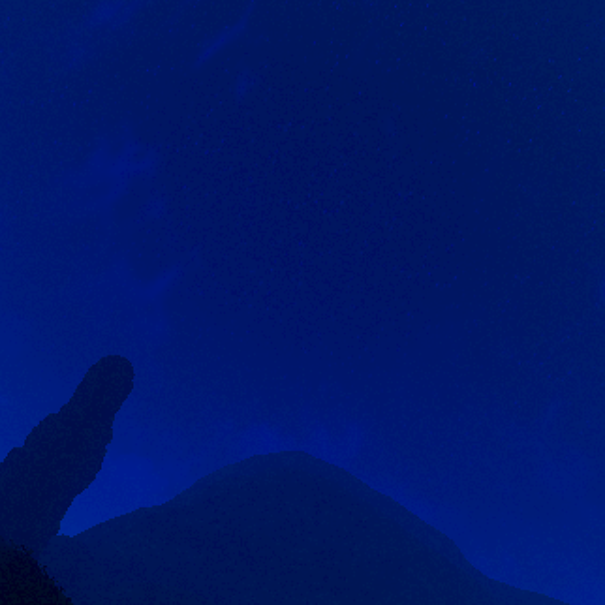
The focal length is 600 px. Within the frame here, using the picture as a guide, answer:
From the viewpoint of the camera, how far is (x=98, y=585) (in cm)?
7196

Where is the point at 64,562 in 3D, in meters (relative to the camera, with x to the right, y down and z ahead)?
(-31.44, 34.86, 72.19)

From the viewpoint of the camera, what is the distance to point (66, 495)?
6195 cm

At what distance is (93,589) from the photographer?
2775 inches

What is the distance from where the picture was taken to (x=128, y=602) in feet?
217

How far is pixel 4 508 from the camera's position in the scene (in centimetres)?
5783

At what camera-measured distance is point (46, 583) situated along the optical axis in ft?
113

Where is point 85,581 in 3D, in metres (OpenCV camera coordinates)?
(-28.47, 37.01, 71.66)

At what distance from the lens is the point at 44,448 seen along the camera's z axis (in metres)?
63.1

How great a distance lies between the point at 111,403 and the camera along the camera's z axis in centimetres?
7175
